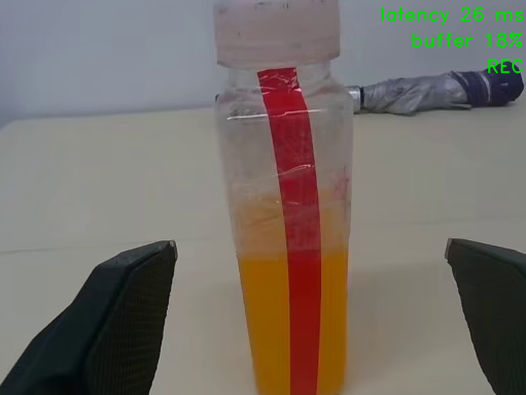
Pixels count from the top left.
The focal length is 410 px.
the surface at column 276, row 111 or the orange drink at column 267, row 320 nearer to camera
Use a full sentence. The surface at column 276, row 111 and the orange drink at column 267, row 320 differ in depth, and the closer of them is the surface at column 276, row 111.
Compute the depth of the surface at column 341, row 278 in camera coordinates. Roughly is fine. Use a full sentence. The distance from the camera to the surface at column 341, row 278 is 152 millimeters.
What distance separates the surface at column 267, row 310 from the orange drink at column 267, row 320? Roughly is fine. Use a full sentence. Measured in 3D, the distance from the surface at column 267, row 310 to the orange drink at column 267, row 320 is 5 millimeters.
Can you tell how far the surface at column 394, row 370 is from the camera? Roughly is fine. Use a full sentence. The camera's distance to the surface at column 394, row 370 comes out to 186 millimeters.
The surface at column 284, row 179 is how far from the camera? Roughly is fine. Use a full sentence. The camera is separated from the surface at column 284, row 179 by 136 millimeters.
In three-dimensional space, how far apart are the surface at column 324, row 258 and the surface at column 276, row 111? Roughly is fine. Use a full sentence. The actual distance between the surface at column 324, row 258 and the surface at column 276, row 111 is close to 55 millimeters.
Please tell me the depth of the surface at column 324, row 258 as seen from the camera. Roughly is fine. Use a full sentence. The photo places the surface at column 324, row 258 at a depth of 146 millimeters.
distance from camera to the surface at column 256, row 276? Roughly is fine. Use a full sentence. Looking through the camera, the surface at column 256, row 276 is about 150 millimeters away.
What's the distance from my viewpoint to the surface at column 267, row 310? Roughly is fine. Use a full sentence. The depth of the surface at column 267, row 310 is 155 millimeters.
